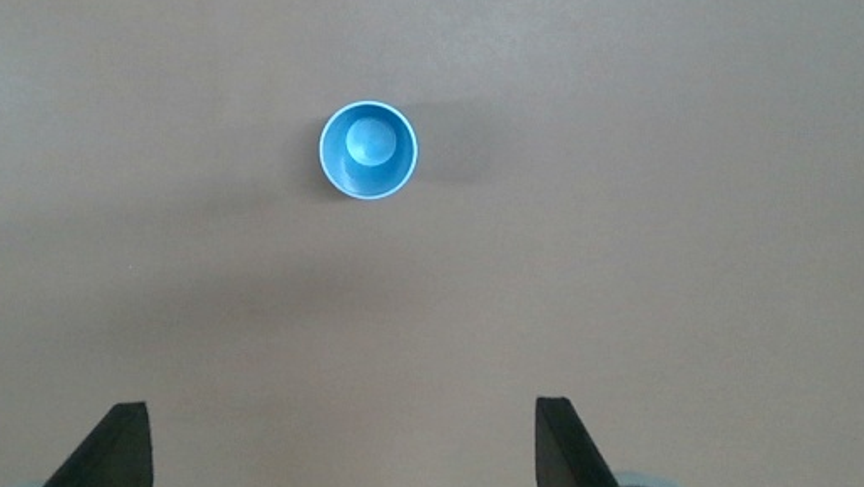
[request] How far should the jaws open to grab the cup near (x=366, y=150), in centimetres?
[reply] 8.3 centimetres.
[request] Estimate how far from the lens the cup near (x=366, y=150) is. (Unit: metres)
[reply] 0.598 metres.
